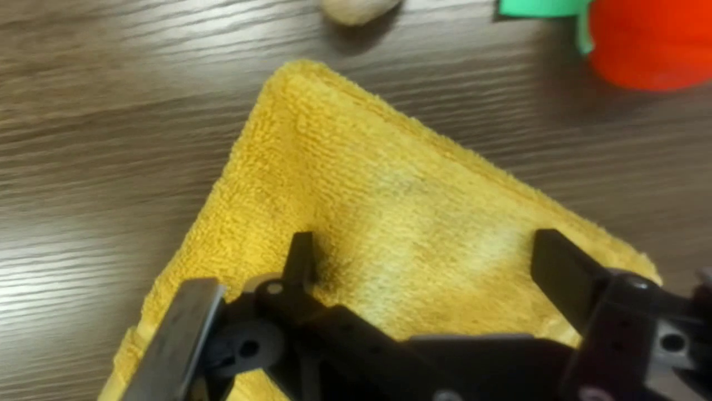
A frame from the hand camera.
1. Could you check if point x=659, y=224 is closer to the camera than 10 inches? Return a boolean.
true
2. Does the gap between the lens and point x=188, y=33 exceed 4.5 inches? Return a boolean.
true
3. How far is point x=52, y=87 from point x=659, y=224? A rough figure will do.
10 inches
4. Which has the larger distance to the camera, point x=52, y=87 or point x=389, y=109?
point x=52, y=87
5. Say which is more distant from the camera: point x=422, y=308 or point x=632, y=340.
point x=422, y=308
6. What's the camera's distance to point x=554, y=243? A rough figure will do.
6 inches
